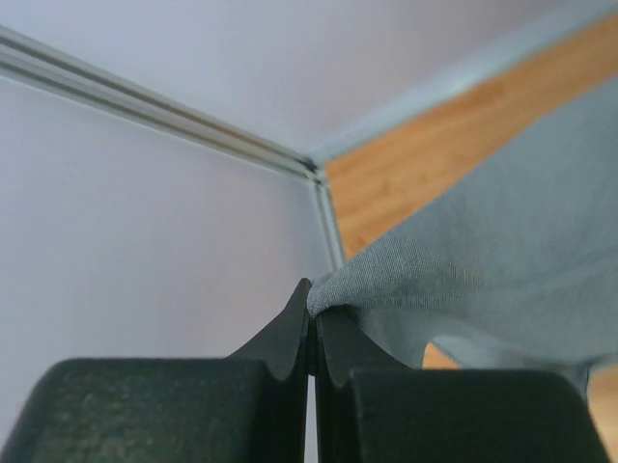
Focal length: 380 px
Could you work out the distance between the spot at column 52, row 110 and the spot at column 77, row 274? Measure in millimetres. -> Roughly 168 mm.
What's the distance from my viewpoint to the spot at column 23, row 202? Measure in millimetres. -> Approximately 326 mm.
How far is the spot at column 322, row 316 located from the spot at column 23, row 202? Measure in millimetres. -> Looks like 345 mm.
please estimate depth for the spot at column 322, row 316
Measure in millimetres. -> Approximately 101 mm.
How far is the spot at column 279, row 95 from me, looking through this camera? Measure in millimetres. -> About 503 mm.
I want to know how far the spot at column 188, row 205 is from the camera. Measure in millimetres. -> Roughly 467 mm from the viewpoint.
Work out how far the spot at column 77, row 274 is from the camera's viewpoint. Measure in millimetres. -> 343 mm or so.
